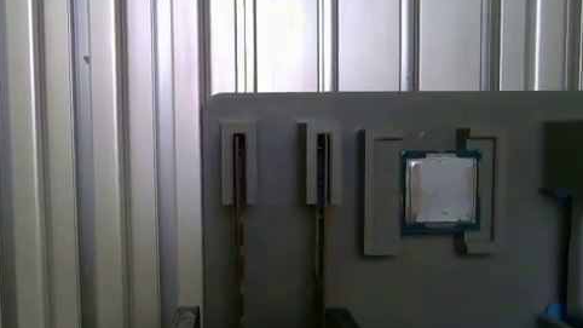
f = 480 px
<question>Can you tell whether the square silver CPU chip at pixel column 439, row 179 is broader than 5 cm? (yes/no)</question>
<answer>no</answer>
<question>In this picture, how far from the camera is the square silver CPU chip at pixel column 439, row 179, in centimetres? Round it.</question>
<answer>21 cm</answer>
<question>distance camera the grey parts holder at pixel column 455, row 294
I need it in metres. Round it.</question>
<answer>0.23 m</answer>
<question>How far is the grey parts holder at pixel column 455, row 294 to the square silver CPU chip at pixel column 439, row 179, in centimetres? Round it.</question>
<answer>6 cm</answer>
